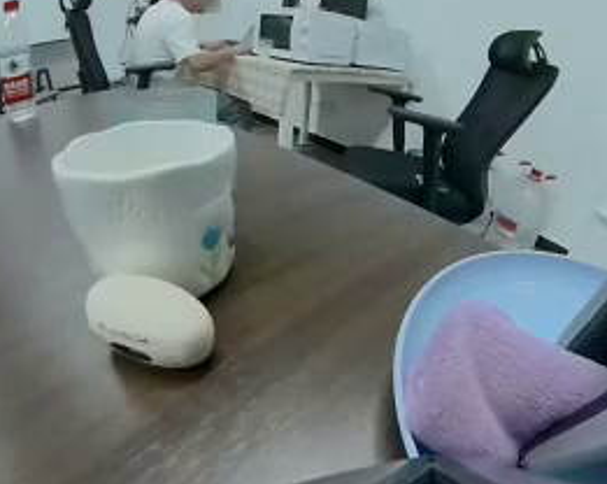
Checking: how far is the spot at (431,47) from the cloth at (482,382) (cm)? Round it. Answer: 256
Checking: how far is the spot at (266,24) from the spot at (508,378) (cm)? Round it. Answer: 211
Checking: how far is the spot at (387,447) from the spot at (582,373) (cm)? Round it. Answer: 9
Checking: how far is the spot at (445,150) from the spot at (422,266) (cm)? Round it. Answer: 144
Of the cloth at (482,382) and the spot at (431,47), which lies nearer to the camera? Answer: cloth at (482,382)
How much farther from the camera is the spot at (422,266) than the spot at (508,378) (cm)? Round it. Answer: 16
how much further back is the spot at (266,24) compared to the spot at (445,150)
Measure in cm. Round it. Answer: 30
